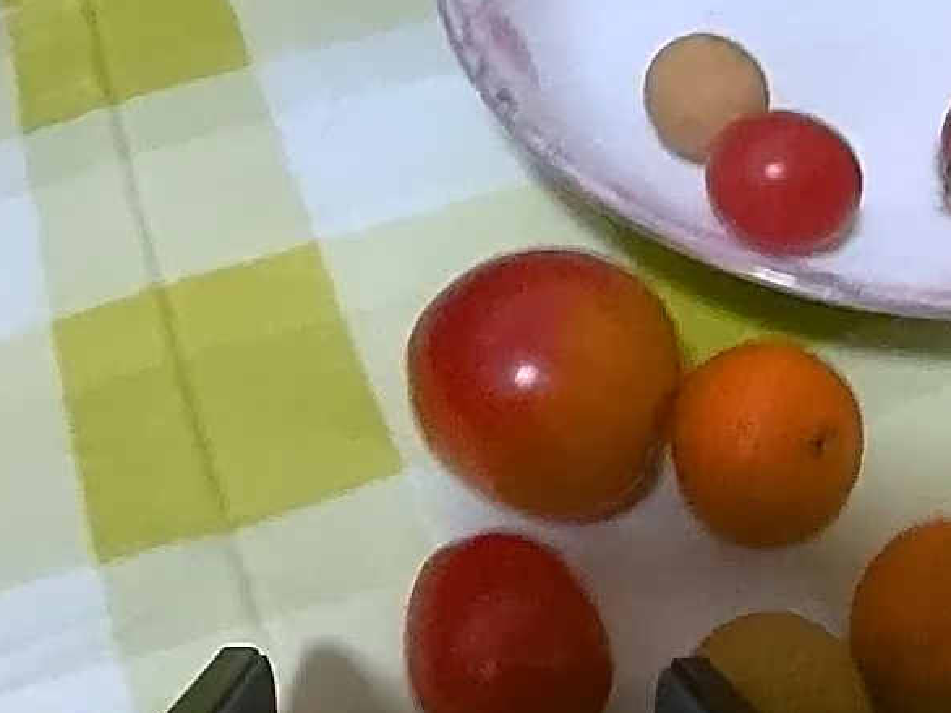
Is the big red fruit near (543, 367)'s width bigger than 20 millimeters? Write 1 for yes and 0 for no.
1
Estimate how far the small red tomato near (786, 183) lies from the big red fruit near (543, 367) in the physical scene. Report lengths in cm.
Just about 6.2 centimeters.
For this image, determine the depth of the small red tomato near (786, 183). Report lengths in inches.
That's 8.1 inches.
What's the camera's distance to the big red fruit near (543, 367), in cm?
18.0 centimeters or so.
